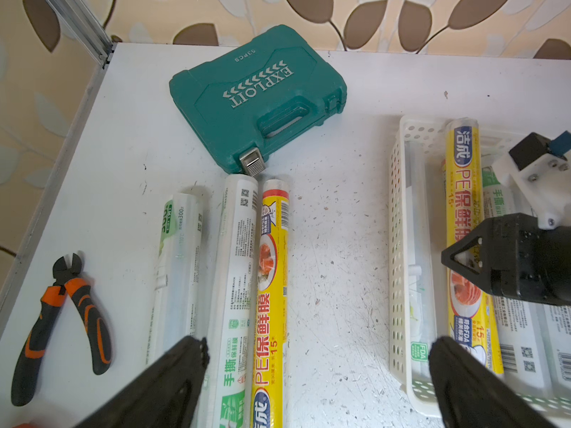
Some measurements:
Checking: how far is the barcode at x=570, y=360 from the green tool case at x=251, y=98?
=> 52.9 cm
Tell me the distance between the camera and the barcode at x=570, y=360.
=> 27.9 cm
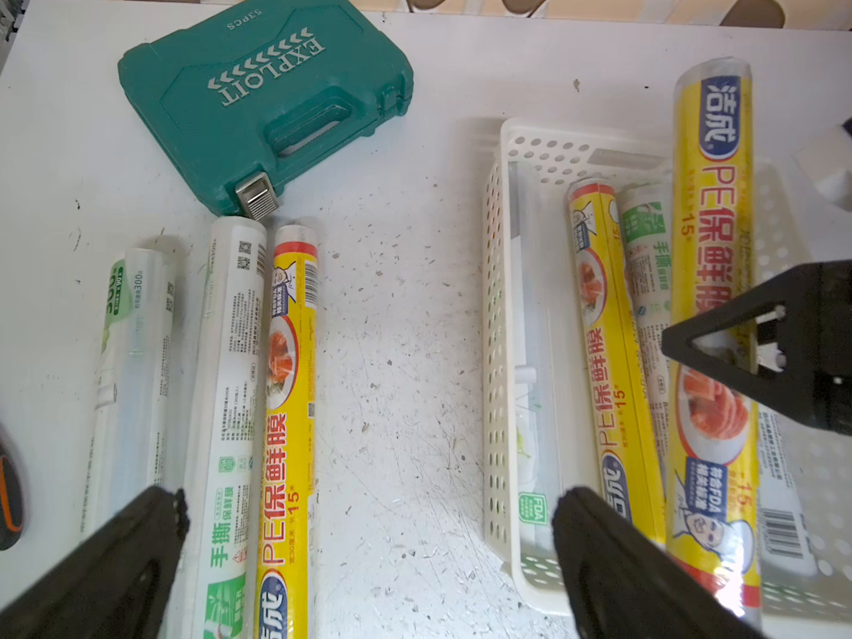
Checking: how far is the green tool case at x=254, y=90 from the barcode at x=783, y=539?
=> 53.6 cm
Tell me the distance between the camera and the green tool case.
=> 37.8 cm
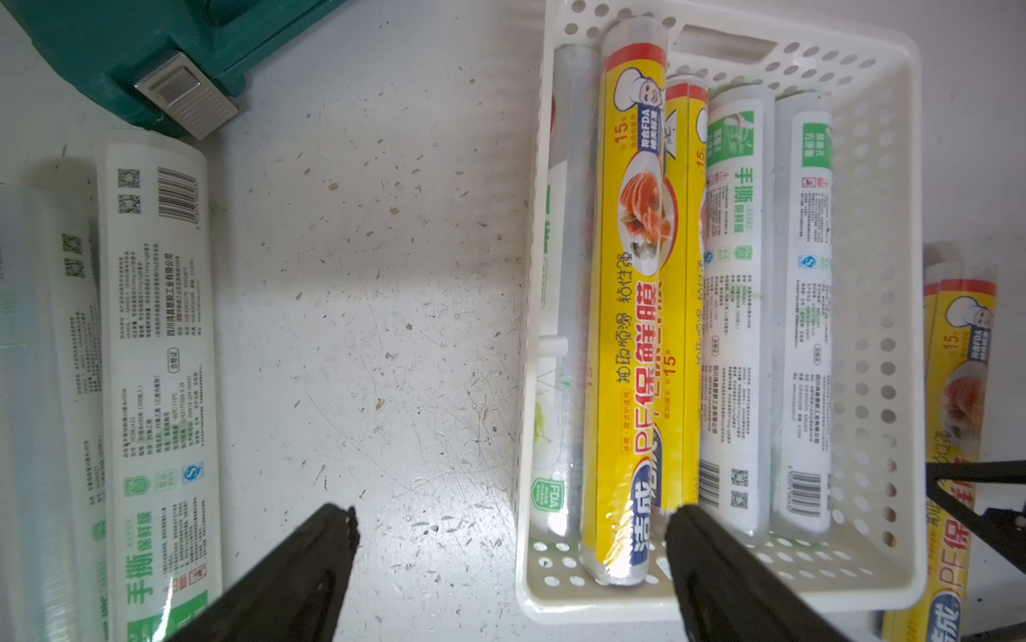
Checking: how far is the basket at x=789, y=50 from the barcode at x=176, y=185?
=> 39.6 cm
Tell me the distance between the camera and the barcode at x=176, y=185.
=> 20.8 cm
